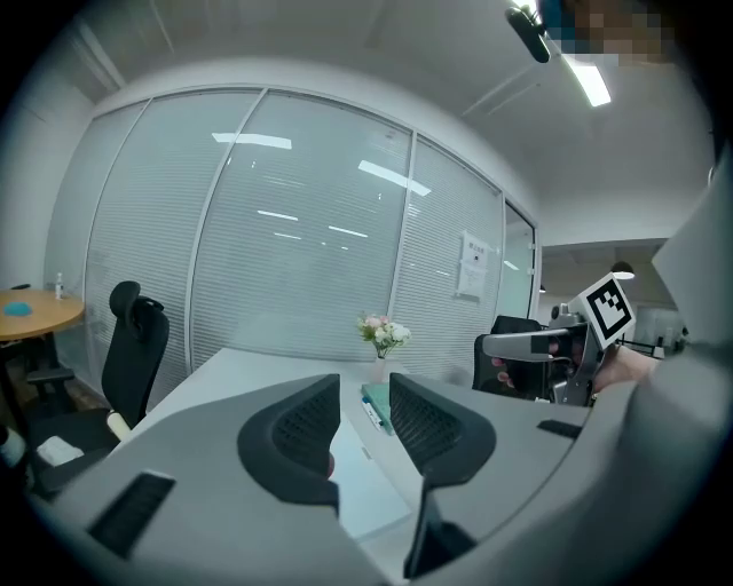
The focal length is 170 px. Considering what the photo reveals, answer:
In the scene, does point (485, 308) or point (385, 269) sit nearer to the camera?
point (385, 269)

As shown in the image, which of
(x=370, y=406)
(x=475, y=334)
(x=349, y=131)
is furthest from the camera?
(x=475, y=334)

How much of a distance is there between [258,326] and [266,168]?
0.89m

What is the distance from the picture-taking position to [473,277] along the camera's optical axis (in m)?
1.34

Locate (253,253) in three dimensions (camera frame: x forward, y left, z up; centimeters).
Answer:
(80.7, 59.8, 20.1)

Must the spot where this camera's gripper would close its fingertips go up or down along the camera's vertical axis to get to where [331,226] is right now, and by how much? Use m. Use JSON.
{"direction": "up", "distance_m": 0.426}

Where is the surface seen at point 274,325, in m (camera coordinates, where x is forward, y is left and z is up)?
(0.863, 0.503, -0.185)

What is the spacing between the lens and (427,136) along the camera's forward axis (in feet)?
3.63

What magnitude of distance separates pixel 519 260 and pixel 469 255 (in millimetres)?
1150

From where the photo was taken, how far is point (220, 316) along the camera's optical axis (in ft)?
2.50

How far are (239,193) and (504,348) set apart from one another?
1197mm

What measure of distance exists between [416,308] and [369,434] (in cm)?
85.1

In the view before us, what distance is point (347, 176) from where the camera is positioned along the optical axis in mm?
945

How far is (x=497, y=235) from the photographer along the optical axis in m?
1.47

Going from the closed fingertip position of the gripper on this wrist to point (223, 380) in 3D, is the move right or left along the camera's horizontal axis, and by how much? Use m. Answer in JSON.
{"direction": "left", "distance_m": 0.567}

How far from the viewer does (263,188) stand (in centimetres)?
79.2

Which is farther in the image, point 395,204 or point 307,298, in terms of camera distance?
point 395,204

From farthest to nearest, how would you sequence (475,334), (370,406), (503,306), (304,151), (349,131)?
(503,306) > (475,334) > (349,131) > (304,151) > (370,406)

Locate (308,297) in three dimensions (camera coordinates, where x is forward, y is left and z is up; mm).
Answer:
(920, 321, -30)

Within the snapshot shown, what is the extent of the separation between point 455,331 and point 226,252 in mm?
1659

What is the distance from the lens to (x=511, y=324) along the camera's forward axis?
1029mm

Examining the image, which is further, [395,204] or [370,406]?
[395,204]

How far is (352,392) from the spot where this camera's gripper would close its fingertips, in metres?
0.68

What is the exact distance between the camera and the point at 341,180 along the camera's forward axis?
0.94 meters

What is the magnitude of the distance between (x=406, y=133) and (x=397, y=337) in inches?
58.97

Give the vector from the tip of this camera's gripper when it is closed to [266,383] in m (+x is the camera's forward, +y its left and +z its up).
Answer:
(0.483, 0.415, -0.321)

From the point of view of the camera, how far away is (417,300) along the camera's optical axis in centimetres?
115.8
